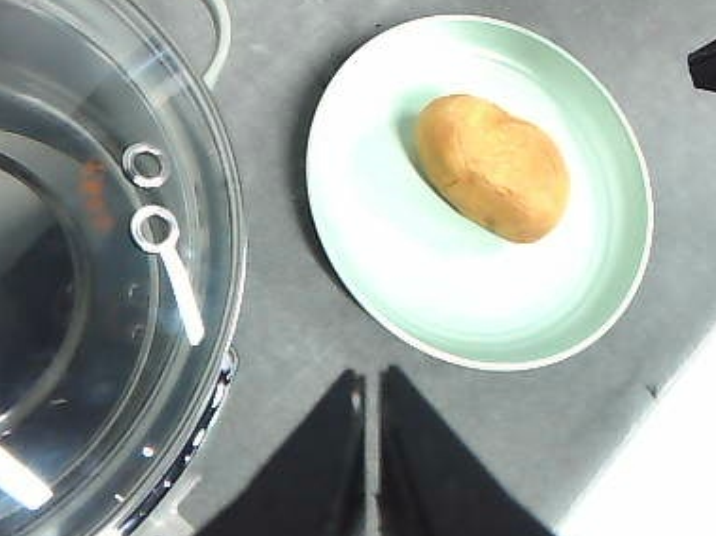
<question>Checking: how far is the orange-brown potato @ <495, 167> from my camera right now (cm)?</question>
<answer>44.4</answer>
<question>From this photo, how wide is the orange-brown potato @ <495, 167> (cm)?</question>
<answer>5.9</answer>
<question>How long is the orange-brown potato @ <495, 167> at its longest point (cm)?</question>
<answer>9.1</answer>
